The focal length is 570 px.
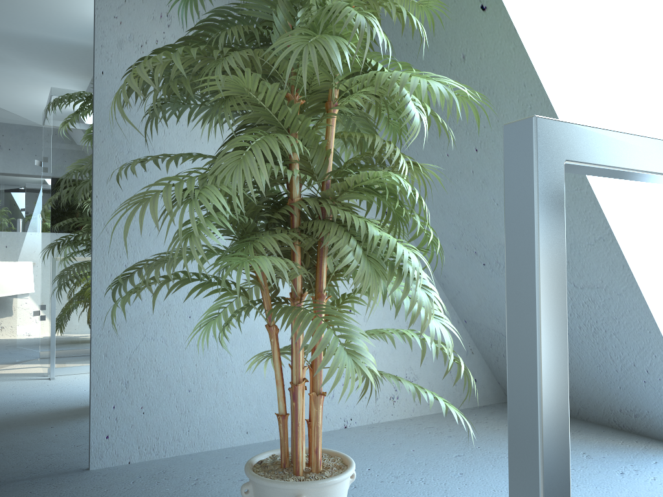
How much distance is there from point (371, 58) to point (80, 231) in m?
1.31

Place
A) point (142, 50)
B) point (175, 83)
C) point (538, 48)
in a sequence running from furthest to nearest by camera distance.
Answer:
point (142, 50)
point (538, 48)
point (175, 83)

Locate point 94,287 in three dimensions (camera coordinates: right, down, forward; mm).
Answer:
(-915, 151, 2220)

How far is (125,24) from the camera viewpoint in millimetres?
2313

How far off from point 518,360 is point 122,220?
2.12 m

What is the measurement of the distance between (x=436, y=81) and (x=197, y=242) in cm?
56

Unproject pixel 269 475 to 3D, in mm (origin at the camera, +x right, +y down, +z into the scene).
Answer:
(-152, 558, 1409)

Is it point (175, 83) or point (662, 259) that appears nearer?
point (175, 83)

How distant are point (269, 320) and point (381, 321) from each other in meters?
1.47

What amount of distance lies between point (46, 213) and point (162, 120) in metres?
0.58

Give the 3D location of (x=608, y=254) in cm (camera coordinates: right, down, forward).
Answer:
(102, 2, 211)

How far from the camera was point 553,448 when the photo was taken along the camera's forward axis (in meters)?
0.38

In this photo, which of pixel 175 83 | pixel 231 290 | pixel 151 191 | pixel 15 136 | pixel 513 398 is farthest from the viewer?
pixel 15 136

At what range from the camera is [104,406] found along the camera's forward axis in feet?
7.29

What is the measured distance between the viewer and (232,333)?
2.49m

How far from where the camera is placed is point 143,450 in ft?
7.51

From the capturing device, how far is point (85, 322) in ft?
7.26

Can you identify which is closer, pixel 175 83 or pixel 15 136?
pixel 175 83

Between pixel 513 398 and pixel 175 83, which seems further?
pixel 175 83

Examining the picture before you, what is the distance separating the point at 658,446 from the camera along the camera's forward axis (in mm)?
2456

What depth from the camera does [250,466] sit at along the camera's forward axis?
1468 mm

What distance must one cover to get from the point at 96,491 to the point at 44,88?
58.3 inches

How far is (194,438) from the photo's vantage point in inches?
94.2
